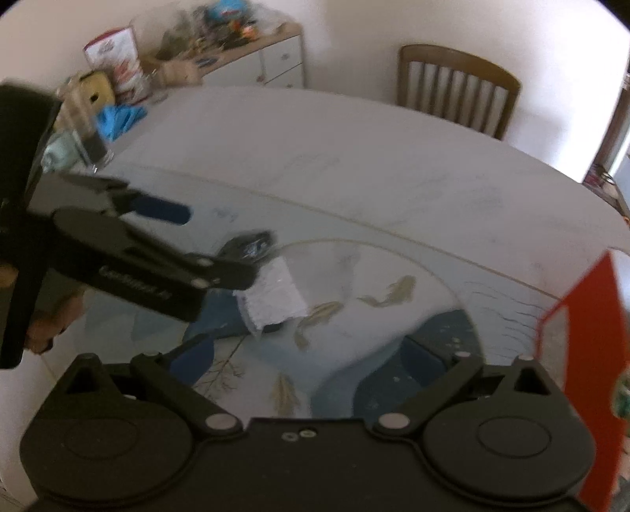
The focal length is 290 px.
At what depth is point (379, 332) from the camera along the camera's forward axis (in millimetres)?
224

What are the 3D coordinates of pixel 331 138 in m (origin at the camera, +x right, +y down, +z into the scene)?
(0.032, -0.187, 0.388)

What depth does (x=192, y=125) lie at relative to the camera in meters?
0.45

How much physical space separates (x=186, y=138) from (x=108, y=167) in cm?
15.7

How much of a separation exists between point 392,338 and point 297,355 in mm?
75

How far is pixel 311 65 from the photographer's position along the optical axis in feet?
3.38

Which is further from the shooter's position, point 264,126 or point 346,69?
point 346,69

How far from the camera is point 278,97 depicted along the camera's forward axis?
0.49m

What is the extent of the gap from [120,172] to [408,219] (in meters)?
0.44

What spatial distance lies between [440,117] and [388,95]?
23.2 centimetres

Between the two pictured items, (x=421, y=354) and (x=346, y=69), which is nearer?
(x=421, y=354)

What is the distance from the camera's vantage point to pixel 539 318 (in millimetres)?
215

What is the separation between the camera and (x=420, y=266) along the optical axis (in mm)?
257

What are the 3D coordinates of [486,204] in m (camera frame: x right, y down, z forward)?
(0.214, -0.079, 0.302)

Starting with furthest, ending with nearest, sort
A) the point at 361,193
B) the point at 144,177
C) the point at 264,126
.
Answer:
the point at 264,126 → the point at 144,177 → the point at 361,193

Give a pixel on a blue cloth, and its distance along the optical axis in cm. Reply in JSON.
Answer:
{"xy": [118, 118], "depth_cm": 47.2}

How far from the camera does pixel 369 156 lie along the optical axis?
359 mm

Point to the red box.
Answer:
(583, 335)

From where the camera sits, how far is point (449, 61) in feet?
2.49
